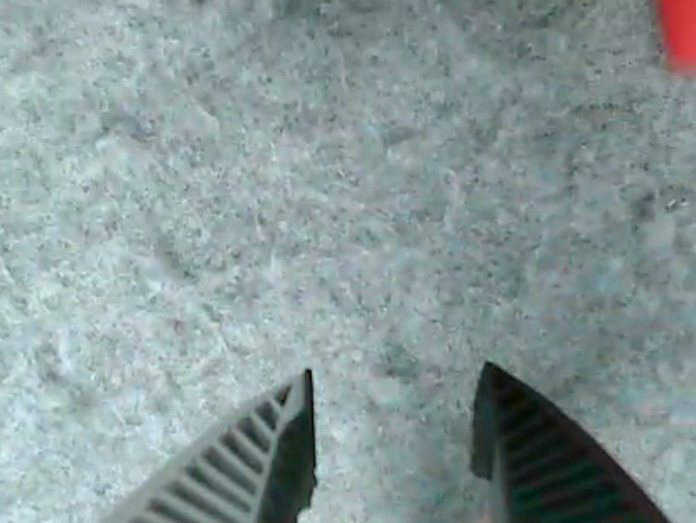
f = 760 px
* **nearest to cam (the surface at (562,505)|the surface at (590,137)):** the surface at (562,505)
* **nearest to cam (the surface at (506,149)|the surface at (192,505)):** the surface at (192,505)
* **nearest to cam (the surface at (406,274)|the surface at (228,444)):** the surface at (228,444)
* **true distance the surface at (562,505) to the surface at (192,505):** 4.6 centimetres
